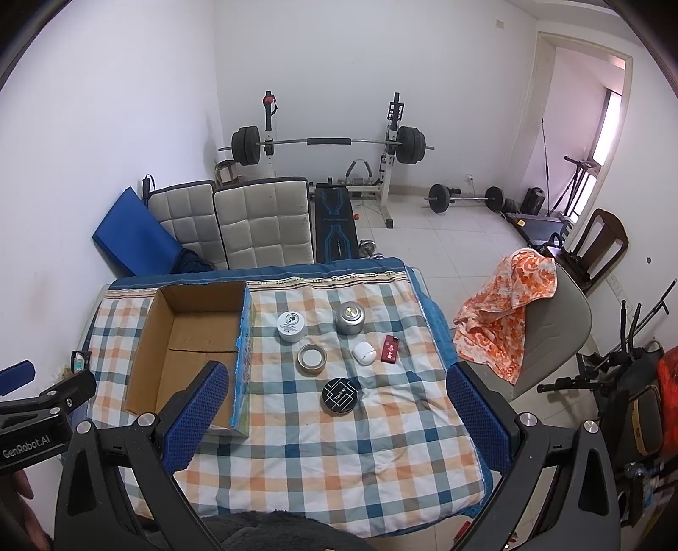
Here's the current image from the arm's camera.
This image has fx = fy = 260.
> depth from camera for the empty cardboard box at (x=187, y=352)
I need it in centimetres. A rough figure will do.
roughly 56 cm
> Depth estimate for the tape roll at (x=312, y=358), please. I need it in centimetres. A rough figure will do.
roughly 56 cm
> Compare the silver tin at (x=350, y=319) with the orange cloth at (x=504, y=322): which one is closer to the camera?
the silver tin
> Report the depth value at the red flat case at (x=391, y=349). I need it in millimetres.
roughly 589 mm
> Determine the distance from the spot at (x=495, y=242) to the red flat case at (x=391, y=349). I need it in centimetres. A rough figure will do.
roughly 212 cm
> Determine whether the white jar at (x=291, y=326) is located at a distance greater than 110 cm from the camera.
nope
